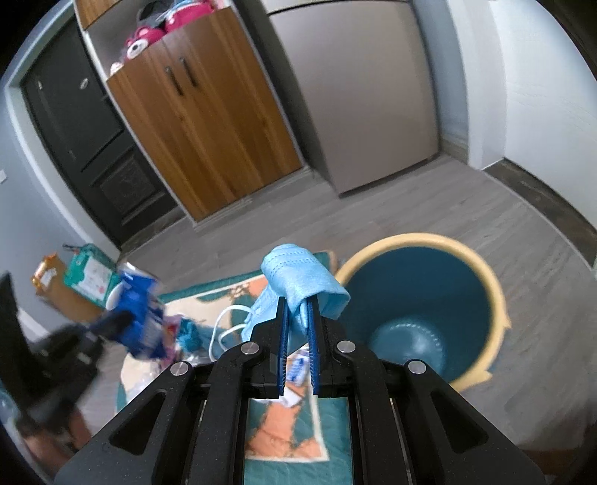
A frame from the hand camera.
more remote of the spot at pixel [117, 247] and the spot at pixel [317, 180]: spot at pixel [117, 247]
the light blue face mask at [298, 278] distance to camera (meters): 0.139
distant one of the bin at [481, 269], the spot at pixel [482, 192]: spot at pixel [482, 192]
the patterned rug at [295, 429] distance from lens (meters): 0.219
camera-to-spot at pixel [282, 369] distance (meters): 0.074
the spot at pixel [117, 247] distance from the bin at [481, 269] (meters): 2.118
